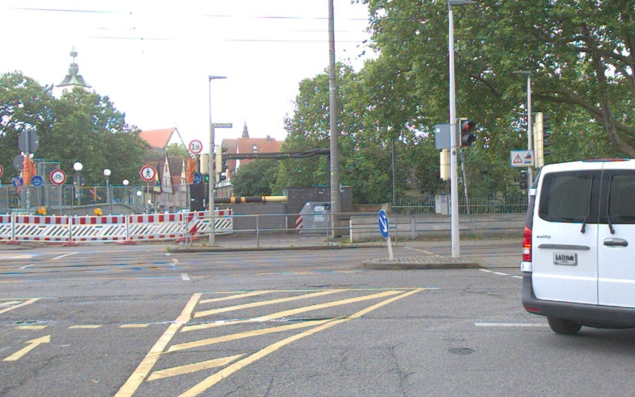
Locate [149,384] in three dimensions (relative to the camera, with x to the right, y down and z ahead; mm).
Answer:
(-1366, 1450, 6997)

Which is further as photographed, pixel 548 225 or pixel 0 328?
pixel 0 328

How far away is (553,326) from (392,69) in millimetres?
25882

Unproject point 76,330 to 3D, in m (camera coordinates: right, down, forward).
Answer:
(-2.79, 1.46, 9.98)

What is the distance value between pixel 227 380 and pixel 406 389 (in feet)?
4.96

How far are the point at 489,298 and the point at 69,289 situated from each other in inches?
291

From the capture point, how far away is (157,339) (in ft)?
30.4

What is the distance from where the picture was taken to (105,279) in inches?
657

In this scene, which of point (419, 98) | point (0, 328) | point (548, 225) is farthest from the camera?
point (419, 98)

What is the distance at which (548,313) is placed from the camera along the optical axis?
821 centimetres

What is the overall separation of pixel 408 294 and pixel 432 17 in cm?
2233

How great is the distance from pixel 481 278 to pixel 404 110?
20.7 meters

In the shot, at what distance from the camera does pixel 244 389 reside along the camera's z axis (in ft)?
22.6

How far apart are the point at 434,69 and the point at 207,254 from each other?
38.9 ft

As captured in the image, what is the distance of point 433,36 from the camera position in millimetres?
31049

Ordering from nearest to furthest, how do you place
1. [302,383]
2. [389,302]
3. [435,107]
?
[302,383] → [389,302] → [435,107]

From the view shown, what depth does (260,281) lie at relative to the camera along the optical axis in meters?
15.2

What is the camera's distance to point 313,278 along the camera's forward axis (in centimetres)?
1548

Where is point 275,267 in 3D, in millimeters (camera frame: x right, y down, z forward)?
(-882, 1415, 18065)

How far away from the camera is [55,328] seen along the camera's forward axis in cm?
1021

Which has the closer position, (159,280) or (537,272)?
(537,272)

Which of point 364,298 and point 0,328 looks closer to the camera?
point 0,328

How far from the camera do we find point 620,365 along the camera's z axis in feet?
25.3
